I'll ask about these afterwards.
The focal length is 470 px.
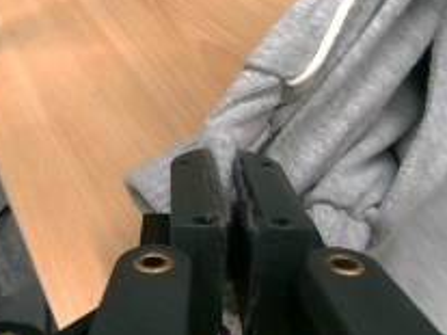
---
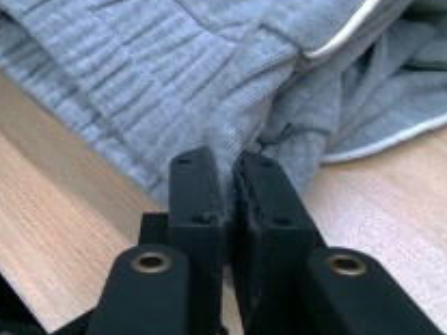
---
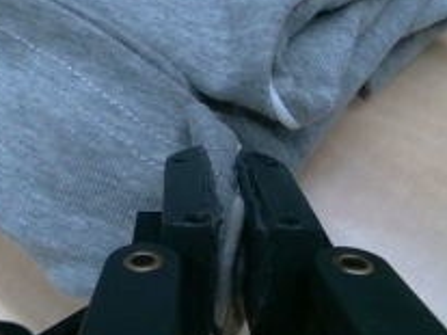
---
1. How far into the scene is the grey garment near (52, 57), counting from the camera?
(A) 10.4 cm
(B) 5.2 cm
A
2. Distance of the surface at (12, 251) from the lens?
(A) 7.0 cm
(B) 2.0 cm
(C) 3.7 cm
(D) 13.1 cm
D
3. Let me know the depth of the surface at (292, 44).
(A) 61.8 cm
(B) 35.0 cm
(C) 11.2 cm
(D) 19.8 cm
C
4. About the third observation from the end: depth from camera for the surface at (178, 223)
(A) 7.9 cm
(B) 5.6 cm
A
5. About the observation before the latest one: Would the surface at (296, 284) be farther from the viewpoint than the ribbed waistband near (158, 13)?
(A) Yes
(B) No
B
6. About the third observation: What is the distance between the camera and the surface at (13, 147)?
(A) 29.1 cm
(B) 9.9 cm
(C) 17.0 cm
B
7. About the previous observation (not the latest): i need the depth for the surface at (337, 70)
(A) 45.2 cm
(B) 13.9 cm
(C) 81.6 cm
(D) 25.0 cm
B
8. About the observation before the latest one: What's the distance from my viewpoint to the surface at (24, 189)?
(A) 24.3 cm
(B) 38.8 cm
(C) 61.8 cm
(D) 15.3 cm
D
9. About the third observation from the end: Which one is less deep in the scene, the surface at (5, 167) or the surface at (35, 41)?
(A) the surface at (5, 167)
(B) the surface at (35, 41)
A
